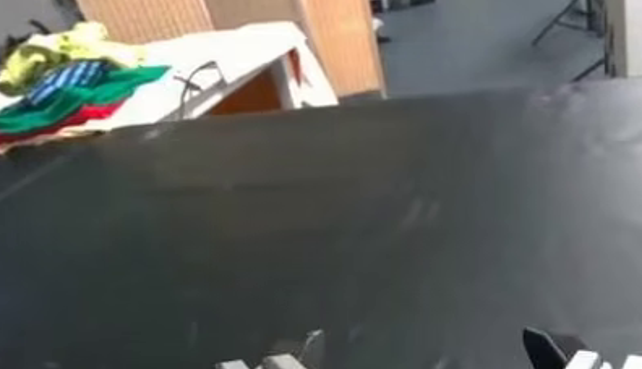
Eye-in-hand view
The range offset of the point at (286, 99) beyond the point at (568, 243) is 41.7 in.
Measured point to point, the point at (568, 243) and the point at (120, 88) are 34.2 in apart.
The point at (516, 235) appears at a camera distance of 14.3 in.
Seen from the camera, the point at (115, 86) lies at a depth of 40.0 in.
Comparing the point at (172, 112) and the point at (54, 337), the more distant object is the point at (172, 112).
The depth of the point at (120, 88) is 39.8 in.
